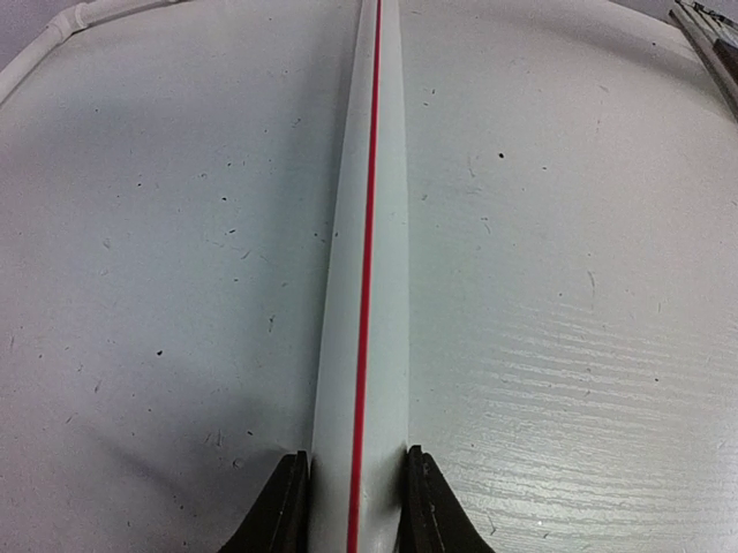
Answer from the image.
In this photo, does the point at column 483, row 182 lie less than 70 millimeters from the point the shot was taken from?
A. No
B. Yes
A.
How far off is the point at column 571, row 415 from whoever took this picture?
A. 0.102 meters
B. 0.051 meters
A.
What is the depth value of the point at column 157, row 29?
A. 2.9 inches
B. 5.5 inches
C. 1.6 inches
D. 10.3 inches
D.
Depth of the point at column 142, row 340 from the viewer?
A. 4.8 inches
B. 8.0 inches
A.
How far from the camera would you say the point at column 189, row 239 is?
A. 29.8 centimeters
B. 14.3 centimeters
B.
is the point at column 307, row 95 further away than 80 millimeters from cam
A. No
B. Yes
B.
